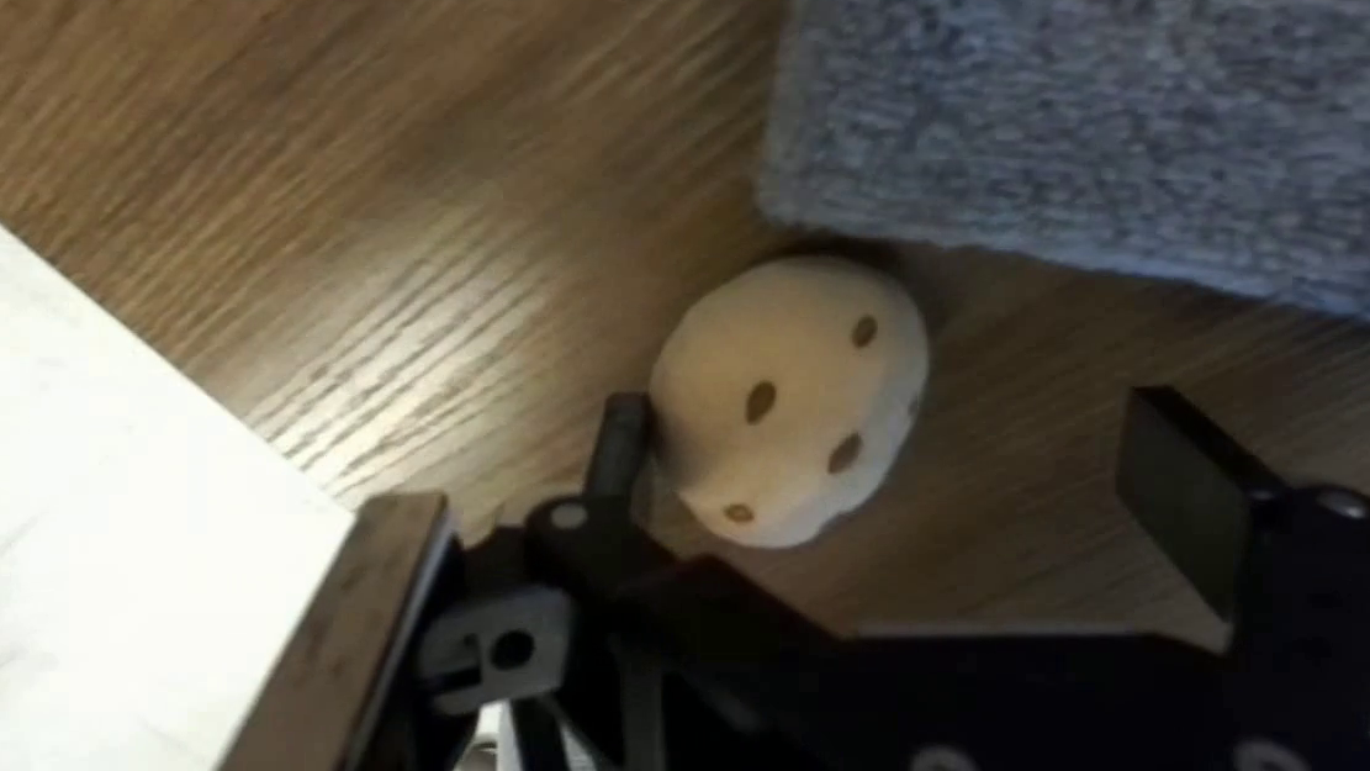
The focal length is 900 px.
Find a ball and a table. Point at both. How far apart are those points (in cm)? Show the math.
Ball: pixel (800, 400), depth ≈ 14.3 cm
Table: pixel (444, 119), depth ≈ 15.5 cm
Offset across the image ≈ 7.7 cm
Depth offset = 15.5 - 14.3 = 1.2 cm
Distance = sqrt(offset across the image^2 + depth offset^2) = sqrt(7.7^2 + 1.2^2) = 7.8 cm
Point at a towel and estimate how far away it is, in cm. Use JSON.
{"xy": [1133, 93], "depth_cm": 12.4}
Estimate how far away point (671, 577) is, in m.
0.095
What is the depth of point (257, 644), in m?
1.365
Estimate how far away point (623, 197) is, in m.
0.161
